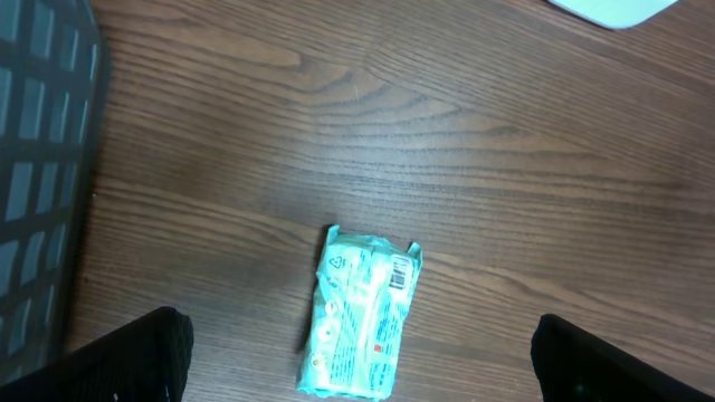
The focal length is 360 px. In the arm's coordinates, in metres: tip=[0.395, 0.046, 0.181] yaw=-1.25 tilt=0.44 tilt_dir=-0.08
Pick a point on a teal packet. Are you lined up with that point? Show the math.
Teal packet: pixel (369, 271)
Where the gripper would land: (313, 231)
Offset right in the image ≈ 0.041 m
Offset up in the image ≈ -0.027 m
Image right, in the arm's axes = (cos(yaw), sin(yaw)) = (cos(-1.25), sin(-1.25)) = (0.315, -0.949)
Image up, in the arm's axes = (-sin(yaw), cos(yaw)) = (0.949, 0.315)
Move = offset right * image right + offset up * image up = 0.041 * (0.315, -0.949) + (-0.027) * (0.949, 0.315) = (-0.013, -0.047) m
Goal = tip + move = (0.395, 0.046) + (-0.013, -0.047) = (0.382, -0.001) m
Length of the move = sqrt((-0.013)^2 + (-0.047)^2) = 0.049 m
Lined up (within 0.02 m)? 0.049 >= 0.02, so no
